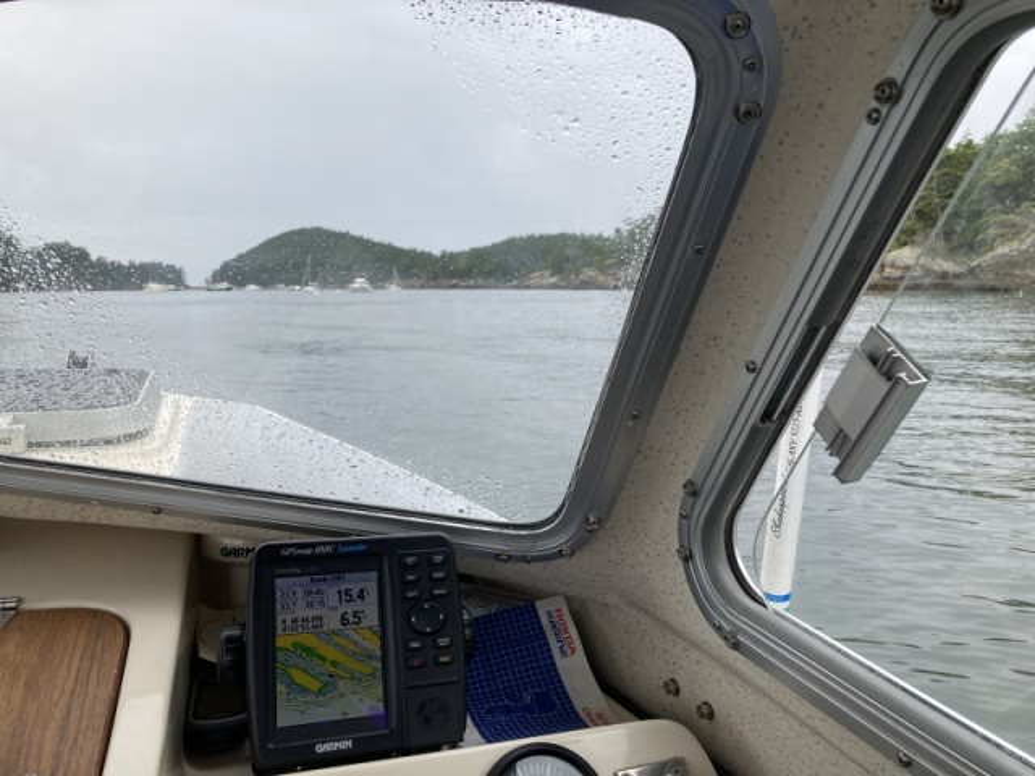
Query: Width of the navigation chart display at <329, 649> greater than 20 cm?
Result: No
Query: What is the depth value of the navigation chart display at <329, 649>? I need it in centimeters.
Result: 90.3 cm
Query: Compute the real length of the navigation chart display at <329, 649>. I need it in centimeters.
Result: 10.0 cm
